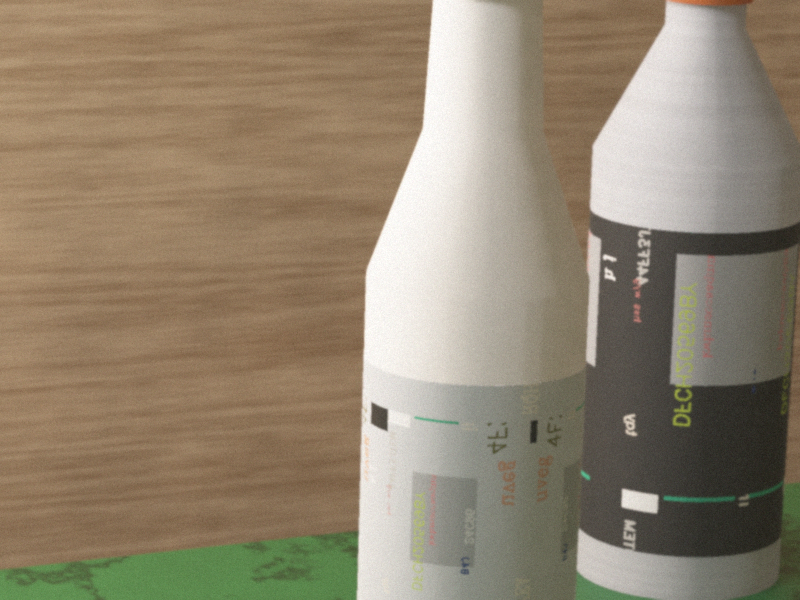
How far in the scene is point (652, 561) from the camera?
3.006ft

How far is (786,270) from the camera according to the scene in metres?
0.907

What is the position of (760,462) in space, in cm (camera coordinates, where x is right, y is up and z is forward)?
(11.8, -5.3, 91.5)

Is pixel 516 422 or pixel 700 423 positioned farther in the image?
pixel 700 423

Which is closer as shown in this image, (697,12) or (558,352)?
(558,352)

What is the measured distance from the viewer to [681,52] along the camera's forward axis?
0.897 meters

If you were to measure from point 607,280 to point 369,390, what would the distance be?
181mm

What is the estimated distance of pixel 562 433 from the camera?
74.1cm

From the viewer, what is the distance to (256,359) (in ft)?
4.253

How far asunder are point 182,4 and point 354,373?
198 mm

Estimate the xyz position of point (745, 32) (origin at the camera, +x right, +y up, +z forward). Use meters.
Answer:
(0.112, 0.087, 0.904)

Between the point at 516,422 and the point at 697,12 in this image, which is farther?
the point at 697,12

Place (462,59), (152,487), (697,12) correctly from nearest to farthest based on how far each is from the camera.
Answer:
1. (462,59)
2. (697,12)
3. (152,487)

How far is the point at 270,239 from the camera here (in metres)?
1.286

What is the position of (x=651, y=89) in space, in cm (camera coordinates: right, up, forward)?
(8.1, 6.8, 89.9)

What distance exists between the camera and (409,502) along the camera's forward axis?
73.9 cm

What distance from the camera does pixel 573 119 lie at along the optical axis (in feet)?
4.390

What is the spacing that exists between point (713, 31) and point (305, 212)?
42.2 centimetres

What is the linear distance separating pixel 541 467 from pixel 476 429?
22mm

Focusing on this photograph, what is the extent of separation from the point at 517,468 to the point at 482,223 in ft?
0.215

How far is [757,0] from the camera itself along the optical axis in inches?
53.78

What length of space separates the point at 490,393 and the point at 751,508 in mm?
215

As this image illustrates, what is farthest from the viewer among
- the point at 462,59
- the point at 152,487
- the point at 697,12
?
the point at 152,487
